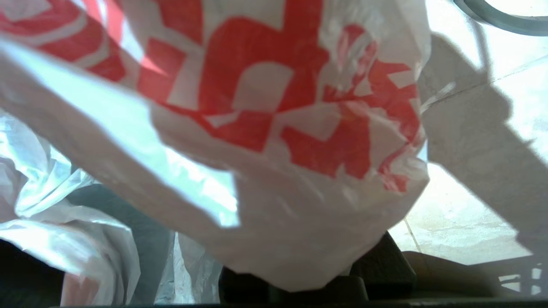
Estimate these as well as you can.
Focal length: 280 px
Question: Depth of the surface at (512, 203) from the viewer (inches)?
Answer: 14.9 inches.

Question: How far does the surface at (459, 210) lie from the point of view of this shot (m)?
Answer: 0.400 metres.

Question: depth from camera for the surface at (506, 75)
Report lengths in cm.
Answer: 28.6 centimetres.

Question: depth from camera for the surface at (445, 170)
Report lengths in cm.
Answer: 36.6 centimetres.

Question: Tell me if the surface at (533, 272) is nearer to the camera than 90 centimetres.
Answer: Yes.

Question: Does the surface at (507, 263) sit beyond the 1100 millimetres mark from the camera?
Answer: No.

